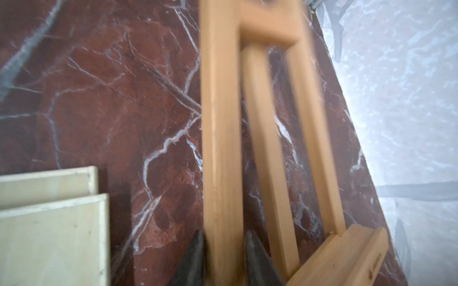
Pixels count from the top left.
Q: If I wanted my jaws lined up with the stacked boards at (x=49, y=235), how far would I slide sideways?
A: 89 millimetres left to line up with the stacked boards at (x=49, y=235).
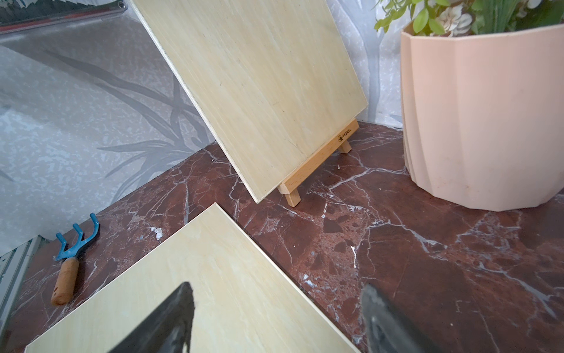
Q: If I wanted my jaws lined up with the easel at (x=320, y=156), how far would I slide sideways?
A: 70 millimetres right to line up with the easel at (x=320, y=156).
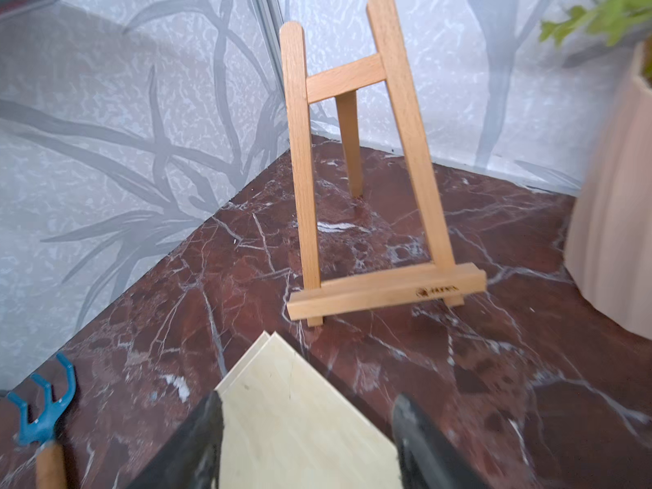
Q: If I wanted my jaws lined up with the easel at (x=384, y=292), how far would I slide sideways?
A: 76 millimetres right to line up with the easel at (x=384, y=292).
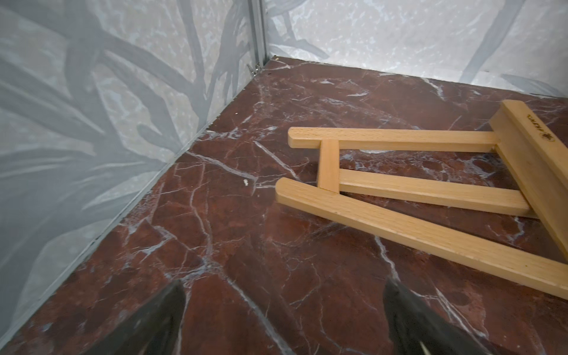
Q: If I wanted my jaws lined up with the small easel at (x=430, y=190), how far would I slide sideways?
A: 140 millimetres right to line up with the small easel at (x=430, y=190).
